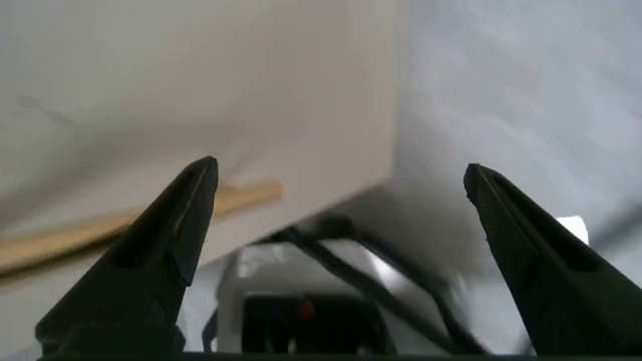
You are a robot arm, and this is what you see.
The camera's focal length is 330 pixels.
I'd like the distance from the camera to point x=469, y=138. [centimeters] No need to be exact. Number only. 65
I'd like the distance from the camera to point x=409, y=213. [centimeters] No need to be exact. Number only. 72
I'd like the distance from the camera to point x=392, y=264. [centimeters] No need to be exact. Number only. 53
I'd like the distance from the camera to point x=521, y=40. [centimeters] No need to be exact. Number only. 59
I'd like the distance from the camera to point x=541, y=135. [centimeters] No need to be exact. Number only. 60
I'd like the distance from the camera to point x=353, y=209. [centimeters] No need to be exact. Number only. 77
